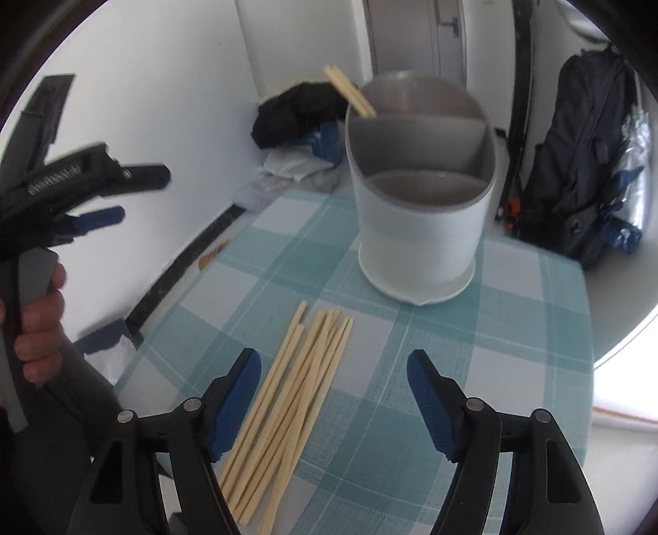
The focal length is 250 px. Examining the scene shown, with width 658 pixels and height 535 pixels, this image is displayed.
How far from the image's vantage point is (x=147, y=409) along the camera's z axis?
17.2 centimetres

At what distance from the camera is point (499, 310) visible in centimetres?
19.9

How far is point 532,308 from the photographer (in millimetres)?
192

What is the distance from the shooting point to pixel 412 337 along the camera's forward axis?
19.8cm

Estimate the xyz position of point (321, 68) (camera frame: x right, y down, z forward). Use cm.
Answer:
(-9.7, -145.4, 123.3)

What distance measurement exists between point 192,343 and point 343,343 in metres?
0.15

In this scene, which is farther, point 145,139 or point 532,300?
point 145,139

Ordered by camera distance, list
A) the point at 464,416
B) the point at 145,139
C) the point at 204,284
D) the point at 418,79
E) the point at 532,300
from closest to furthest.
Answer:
the point at 464,416 < the point at 418,79 < the point at 532,300 < the point at 204,284 < the point at 145,139

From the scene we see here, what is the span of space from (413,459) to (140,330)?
1.04m

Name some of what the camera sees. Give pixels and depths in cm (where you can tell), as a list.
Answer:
- black backpack (584, 165)
- white utensil holder (420, 222): 14.7 cm
- checked teal tablecloth (514, 342): 17.6 cm

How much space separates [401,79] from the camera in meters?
0.15

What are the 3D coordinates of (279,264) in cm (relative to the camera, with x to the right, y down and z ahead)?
(-6.1, -2.3, 27.1)

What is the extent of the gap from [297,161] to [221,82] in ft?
1.75

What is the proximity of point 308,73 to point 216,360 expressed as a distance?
5.496ft

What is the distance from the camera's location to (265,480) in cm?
13.3

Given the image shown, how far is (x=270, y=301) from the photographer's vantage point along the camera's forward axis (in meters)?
0.24

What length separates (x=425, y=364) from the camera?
9.5 cm

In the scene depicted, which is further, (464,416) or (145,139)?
(145,139)
